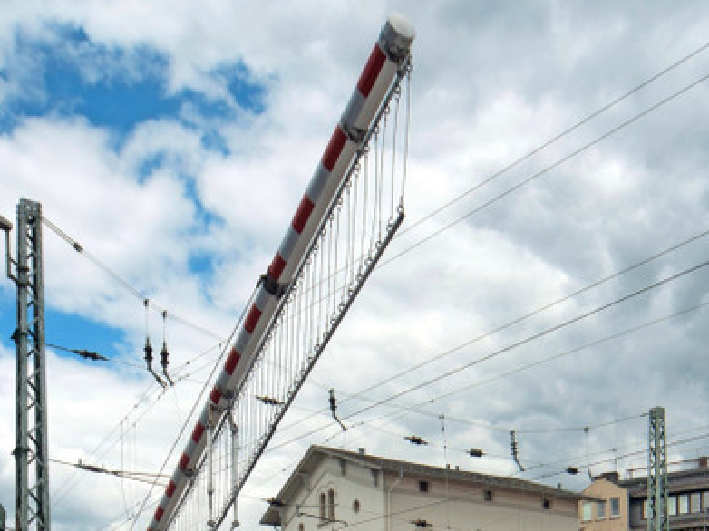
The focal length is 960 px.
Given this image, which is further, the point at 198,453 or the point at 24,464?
the point at 198,453

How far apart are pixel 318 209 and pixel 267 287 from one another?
326cm

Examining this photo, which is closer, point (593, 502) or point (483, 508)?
point (483, 508)

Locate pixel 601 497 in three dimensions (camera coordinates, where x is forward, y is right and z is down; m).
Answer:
(58.76, 15.20, 14.31)

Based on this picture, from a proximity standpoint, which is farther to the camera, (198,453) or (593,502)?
(593,502)

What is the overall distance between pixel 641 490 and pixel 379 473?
24.3 m

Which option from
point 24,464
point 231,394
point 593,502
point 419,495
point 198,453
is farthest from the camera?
point 593,502

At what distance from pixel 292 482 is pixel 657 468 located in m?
24.5

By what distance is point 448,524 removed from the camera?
41.2 metres

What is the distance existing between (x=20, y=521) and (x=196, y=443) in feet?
45.7

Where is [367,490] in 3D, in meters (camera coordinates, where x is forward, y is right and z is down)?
(40.94, 0.54, 9.58)

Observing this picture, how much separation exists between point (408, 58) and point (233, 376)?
11.9 meters

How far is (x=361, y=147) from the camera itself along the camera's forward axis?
667 inches

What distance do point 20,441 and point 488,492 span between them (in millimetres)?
29439

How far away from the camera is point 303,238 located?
19473 millimetres

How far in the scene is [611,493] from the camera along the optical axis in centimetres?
5846

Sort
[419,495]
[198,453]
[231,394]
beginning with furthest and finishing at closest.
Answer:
1. [419,495]
2. [198,453]
3. [231,394]

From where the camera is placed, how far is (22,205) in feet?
60.6

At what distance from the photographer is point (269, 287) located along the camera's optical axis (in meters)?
21.2

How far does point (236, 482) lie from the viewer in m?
24.1

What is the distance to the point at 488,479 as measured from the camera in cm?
4295

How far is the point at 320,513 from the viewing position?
1755 inches

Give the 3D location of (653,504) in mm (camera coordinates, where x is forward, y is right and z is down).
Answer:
(29124, 9158, 7326)
